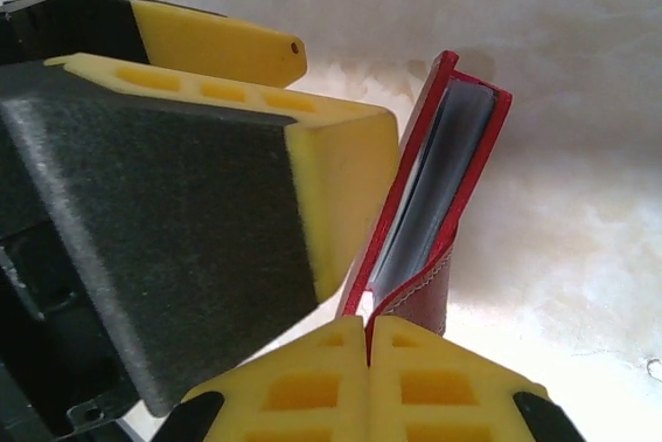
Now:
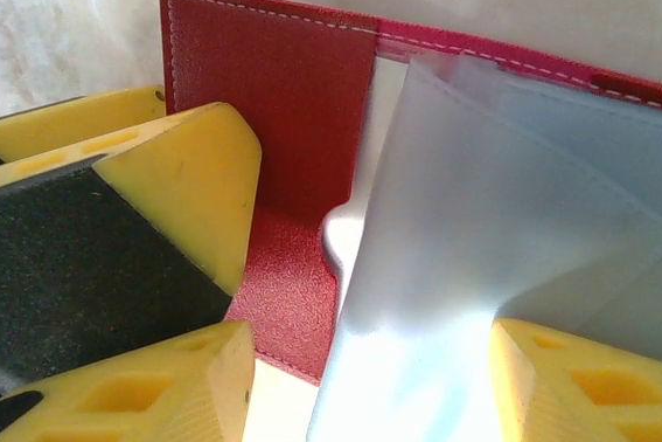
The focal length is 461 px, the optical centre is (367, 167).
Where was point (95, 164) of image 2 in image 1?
moved
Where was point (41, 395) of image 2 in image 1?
on the gripper
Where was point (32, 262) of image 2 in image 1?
moved
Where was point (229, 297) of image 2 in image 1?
on the gripper
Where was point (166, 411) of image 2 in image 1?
on the gripper
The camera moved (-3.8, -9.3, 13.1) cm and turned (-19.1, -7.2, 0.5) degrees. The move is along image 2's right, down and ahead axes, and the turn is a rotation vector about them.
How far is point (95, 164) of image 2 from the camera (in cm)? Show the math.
Match in image 1: it moved, so can't triangulate
Estimated depth ≈ 7.1 cm
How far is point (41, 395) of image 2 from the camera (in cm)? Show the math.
Match in image 1: it moves with the camera, so can't triangulate
Estimated depth ≈ 6.5 cm
